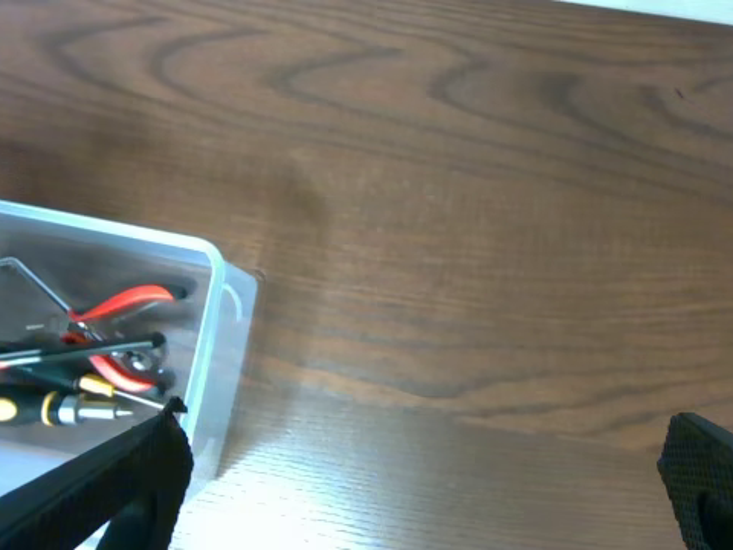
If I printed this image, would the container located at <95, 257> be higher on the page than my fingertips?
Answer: Yes
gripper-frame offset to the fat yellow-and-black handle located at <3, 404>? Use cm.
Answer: Left: 30.5 cm, then down: 16.3 cm, then forward: 21.0 cm
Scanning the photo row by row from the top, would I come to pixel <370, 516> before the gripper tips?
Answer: No
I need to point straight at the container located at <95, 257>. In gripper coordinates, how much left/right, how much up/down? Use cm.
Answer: Left: 26.3 cm, then down: 8.1 cm
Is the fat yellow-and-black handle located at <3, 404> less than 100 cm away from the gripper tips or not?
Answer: Yes
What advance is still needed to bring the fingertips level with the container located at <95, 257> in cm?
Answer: Around 29.0 cm
